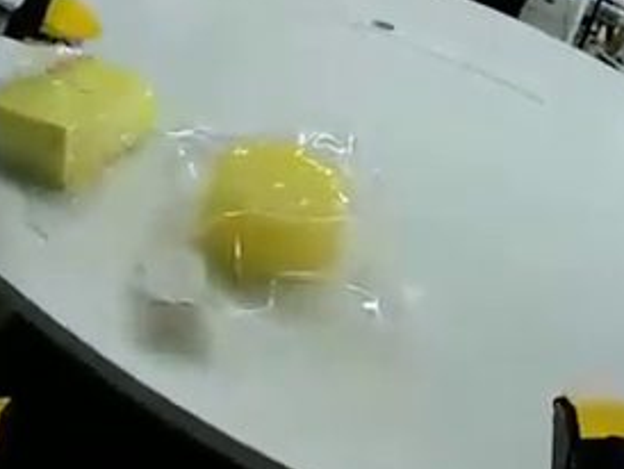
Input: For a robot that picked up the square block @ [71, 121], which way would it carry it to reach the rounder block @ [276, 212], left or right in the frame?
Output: Right.
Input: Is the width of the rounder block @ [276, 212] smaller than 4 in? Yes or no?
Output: Yes.
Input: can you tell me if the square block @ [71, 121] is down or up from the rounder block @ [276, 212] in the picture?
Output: Up.
